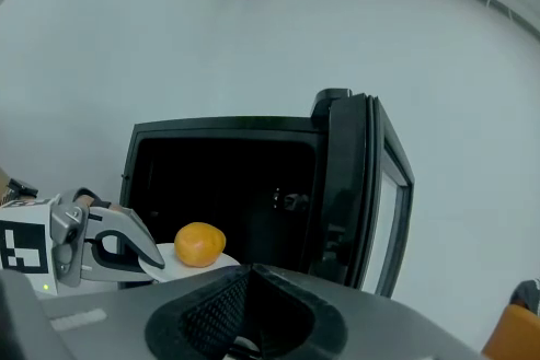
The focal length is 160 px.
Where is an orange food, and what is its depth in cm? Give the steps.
Pixel: (200, 243)
Edges: (188, 265), (209, 224)
Span in pixels = √((209 - 188)² + (265 - 224)²) = 46 px
Real span ≈ 6.4 cm
Depth = focal length · real span / span in pixels = 160 · 6.4 / 46 = 22.3 cm
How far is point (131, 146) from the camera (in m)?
0.282
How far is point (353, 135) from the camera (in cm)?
12.2
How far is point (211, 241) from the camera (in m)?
0.221
